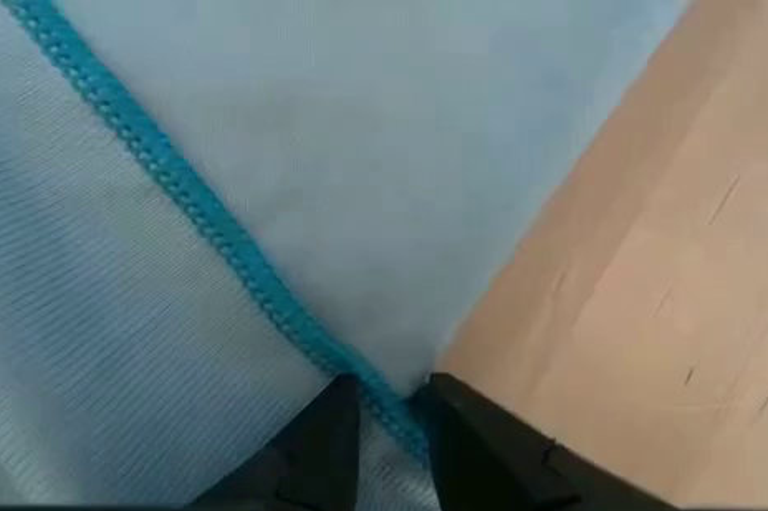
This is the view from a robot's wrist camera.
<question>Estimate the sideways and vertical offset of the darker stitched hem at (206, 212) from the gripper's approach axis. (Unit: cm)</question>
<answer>You'd move 3.5 cm to the left and 3.7 cm up.</answer>
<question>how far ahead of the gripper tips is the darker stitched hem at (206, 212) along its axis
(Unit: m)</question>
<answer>Close to 0.006 m.</answer>
